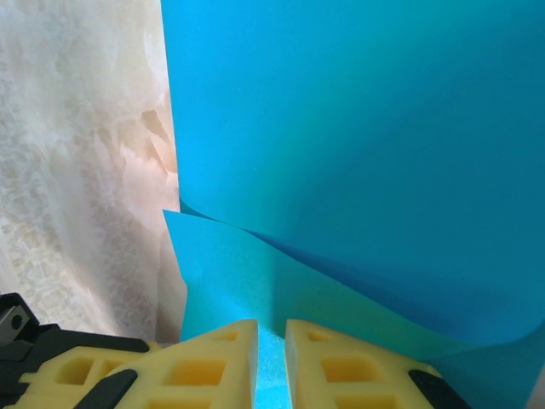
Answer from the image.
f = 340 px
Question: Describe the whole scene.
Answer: Two overlapping blue sheets that look like paper fill most of the view, lying next to a pale, wrinkled, patterned surface on the left. The yellow fingers of a gripper, with black parts attached, reach in from the bottom edge.

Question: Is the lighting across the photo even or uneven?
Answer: It is uneven, with some areas bright and others in soft shadow.

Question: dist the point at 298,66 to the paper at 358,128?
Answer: approximately 18 mm

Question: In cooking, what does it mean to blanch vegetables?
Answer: Boil them briefly, then cool them quickly

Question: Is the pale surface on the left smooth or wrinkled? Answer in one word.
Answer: Wrinkled

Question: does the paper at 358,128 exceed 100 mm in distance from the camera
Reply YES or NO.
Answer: NO

